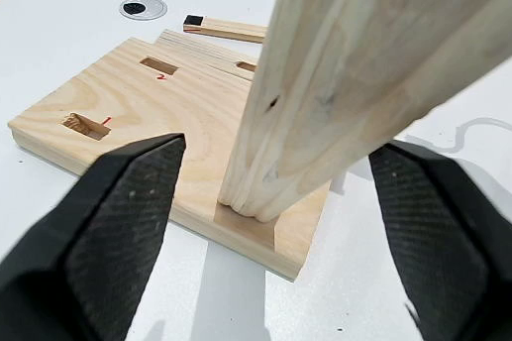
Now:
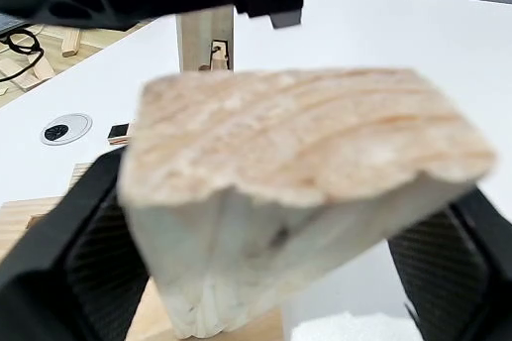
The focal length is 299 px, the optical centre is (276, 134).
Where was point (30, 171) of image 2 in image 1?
[109, 34]
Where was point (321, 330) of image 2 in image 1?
[364, 219]
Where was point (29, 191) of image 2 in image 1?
[109, 50]
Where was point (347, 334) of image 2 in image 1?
hidden
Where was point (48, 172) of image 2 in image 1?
[126, 39]
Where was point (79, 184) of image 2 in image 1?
on the gripper
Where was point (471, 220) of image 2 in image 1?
on the gripper
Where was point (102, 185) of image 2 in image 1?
on the gripper
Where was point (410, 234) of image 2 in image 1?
on the gripper
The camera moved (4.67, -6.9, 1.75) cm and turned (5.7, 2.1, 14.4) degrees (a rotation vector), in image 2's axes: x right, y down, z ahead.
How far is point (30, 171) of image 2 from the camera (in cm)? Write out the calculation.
Same point in image 1: (109, 34)
Lens distortion: small
Without the rotation = (109, 34) rotated by (-5.7, -2.1, -14.4) degrees = (82, 109)
Parallax in y = 109 - 171 = -62 px
Pixels from centre = 109 - 134 = -25 px
Depth = (focal length * move down - pixels from centre * move ahead) / parallax = (299 * (-6.9) - (-25) * 1.75) / (-62) = (-2063.1 - (-43.75)) / (-62) = -2019.35 / (-62) = 32.6 cm
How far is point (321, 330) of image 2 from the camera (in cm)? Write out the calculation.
Same point in image 1: (364, 219)
Lens distortion: small
Without the rotation = (364, 219) rotated by (-5.7, -2.1, -14.4) degrees = (377, 227)
Parallax in y = 227 - 330 = -103 px
Pixels from centre = 227 - 134 = 93 px
Depth = (focal length * move down - pixels from centre * move ahead) / parallax = (299 * (-6.9) - 93 * 1.75) / (-103) = (-2063.1 - 162.75) / (-103) = -2225.85 / (-103) = 21.6 cm
